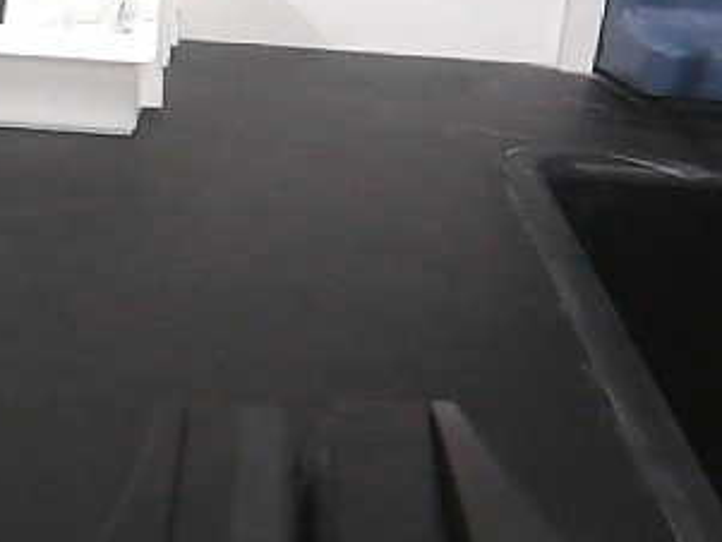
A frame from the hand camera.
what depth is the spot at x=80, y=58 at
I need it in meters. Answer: 0.647m.
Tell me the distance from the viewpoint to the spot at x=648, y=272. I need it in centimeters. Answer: 74.7cm.
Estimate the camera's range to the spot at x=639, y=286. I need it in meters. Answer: 0.751m.
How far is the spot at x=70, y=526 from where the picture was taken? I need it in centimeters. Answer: 38.9cm.
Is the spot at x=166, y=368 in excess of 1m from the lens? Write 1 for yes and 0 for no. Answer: 0
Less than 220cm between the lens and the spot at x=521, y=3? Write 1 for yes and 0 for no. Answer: 1
